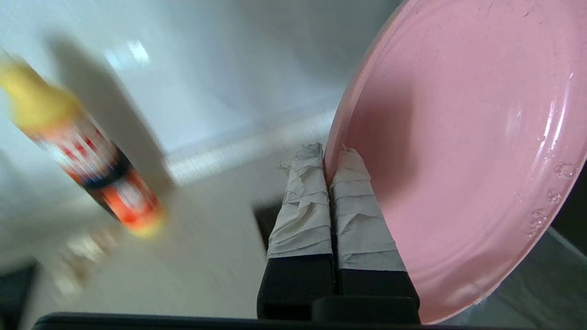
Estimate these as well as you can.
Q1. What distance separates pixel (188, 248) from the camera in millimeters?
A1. Its depth is about 387 mm.

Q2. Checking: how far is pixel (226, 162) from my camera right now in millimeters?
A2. Maybe 475 mm.

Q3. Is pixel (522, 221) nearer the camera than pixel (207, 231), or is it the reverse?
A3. Pixel (522, 221) is the nearer one.

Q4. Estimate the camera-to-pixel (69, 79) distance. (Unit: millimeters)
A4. Somewhere near 363 mm.

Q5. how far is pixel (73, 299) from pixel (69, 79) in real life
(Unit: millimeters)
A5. Just about 266 mm.

